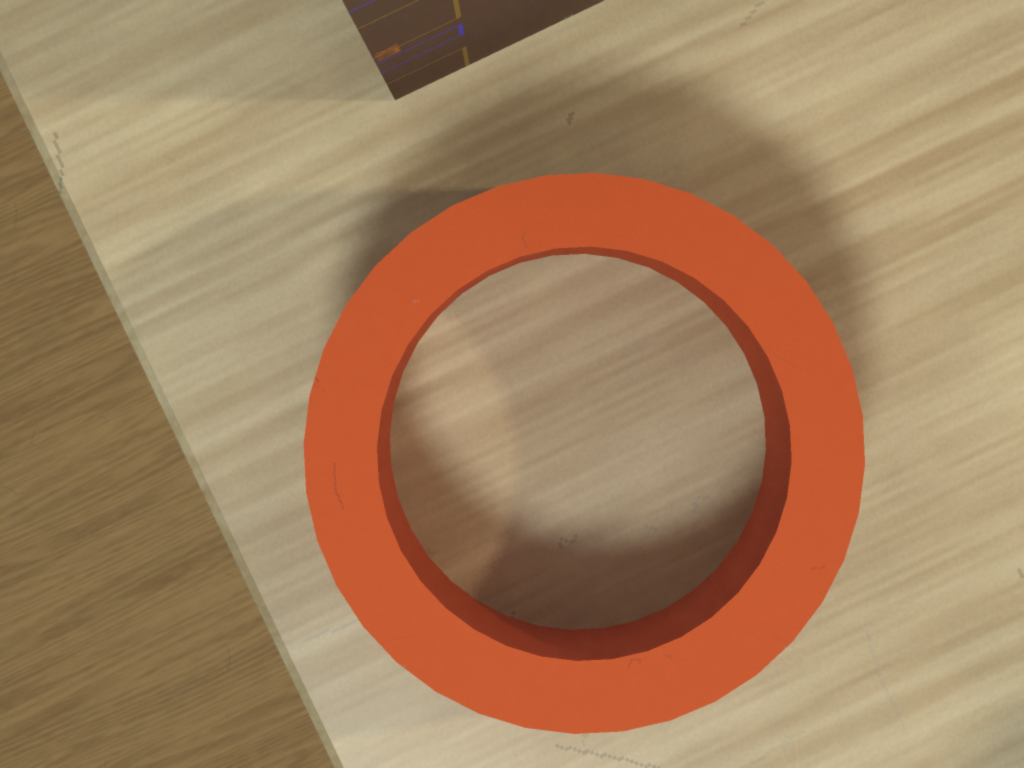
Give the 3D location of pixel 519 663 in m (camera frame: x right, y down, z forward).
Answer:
(0.001, 0.051, 0.466)

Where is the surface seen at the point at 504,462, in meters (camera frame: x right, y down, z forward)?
(-0.002, 0.016, 0.513)

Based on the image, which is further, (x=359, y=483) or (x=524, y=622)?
(x=524, y=622)

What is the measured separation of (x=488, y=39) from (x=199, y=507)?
83.2cm

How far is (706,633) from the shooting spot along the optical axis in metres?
0.466

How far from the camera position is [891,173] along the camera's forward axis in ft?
1.679

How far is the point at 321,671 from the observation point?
51.4cm

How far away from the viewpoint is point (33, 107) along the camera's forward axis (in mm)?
512

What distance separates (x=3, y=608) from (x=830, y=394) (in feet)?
2.926

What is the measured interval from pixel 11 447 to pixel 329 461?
0.853 meters

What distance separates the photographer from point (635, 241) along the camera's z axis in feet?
1.523

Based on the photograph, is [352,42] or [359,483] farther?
[352,42]

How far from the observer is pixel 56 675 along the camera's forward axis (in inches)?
50.85

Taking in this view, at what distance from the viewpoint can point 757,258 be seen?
464 mm

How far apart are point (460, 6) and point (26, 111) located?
131 millimetres

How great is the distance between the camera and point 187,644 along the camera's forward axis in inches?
50.83

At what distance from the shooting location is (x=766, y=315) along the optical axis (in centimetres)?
46.4

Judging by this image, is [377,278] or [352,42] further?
[352,42]

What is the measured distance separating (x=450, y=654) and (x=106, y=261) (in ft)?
0.369

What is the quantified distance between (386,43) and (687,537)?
0.140 m

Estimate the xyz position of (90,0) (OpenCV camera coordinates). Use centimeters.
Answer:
(-8.5, -7.7, 51.1)
